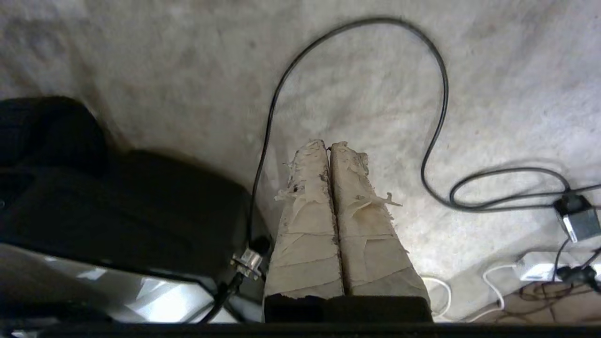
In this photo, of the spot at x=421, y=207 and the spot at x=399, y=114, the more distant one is the spot at x=421, y=207.
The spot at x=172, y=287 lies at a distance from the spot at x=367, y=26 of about 34 centimetres.
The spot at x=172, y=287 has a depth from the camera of 27 centimetres.
